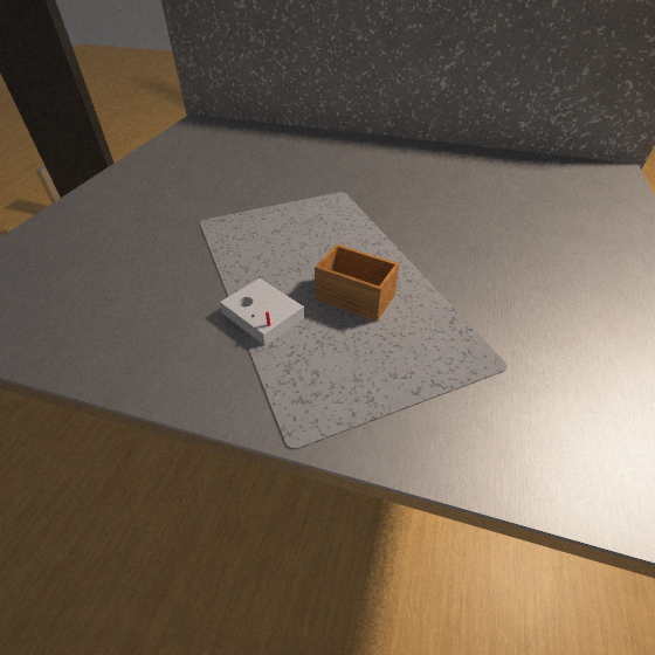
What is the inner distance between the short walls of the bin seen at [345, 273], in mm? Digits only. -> 90
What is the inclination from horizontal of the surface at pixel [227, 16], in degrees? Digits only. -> 90
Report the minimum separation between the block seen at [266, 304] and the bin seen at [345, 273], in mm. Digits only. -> 39
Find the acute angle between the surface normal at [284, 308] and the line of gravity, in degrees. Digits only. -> 0
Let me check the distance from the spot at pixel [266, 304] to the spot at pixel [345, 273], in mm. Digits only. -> 137
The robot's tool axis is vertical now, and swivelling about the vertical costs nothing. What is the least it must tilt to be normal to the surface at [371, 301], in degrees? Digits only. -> 90
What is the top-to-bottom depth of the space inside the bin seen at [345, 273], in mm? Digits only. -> 53
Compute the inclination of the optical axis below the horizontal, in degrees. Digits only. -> 45
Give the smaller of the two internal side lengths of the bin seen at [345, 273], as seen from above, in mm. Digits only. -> 54
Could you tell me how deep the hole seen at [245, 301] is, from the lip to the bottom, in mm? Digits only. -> 15
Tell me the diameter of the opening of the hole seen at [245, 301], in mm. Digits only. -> 20
